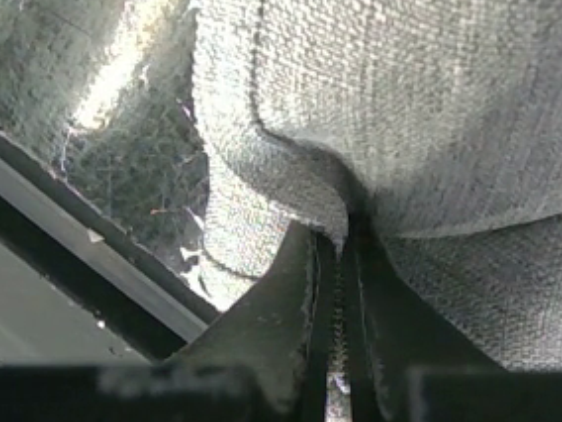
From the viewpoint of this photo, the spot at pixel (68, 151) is 19 centimetres away.
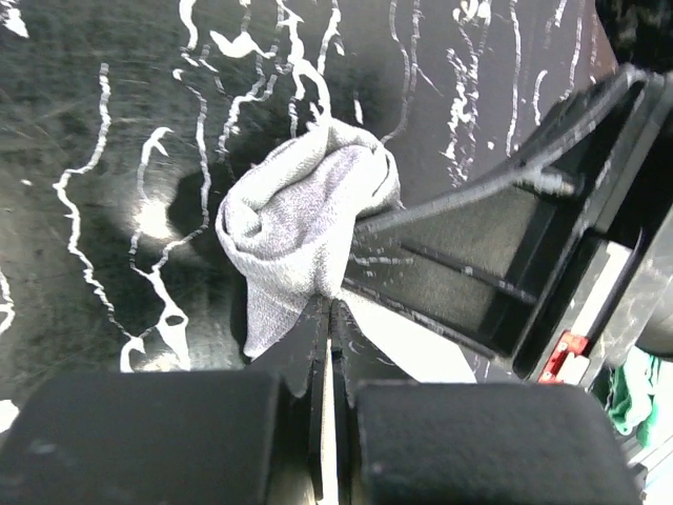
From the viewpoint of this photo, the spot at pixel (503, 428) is 3 centimetres away.
